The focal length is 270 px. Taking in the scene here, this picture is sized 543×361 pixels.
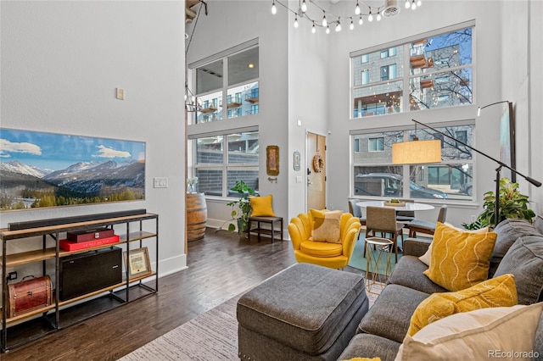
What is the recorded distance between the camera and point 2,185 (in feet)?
6.95

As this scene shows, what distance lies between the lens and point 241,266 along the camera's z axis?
12.0 feet

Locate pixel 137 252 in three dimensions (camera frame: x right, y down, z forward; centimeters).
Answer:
(-141, 77, 287)

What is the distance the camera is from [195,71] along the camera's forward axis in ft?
23.1

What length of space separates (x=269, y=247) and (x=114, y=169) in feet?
8.94

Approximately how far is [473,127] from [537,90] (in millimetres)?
3113

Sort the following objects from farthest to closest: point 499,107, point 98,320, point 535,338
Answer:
point 499,107 > point 98,320 > point 535,338

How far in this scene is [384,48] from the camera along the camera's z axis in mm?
5891

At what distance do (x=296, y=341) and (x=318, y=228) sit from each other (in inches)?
72.3

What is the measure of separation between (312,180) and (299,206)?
2.62ft

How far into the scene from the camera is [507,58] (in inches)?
154

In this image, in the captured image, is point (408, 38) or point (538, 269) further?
point (408, 38)

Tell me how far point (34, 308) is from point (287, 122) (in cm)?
429

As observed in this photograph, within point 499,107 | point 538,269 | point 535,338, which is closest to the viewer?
point 535,338

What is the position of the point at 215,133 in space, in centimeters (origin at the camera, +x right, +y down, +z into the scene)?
(-136, -113, 654)

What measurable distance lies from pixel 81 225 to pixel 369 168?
18.0ft

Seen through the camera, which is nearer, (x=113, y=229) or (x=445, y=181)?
(x=113, y=229)

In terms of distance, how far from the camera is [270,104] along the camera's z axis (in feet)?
17.8

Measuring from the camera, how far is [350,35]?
621 cm

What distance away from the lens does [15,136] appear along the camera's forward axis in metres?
2.18

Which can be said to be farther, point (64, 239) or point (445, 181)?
point (445, 181)

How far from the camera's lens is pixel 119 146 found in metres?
2.84

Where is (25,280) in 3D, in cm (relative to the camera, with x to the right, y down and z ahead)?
(-204, 83, 225)
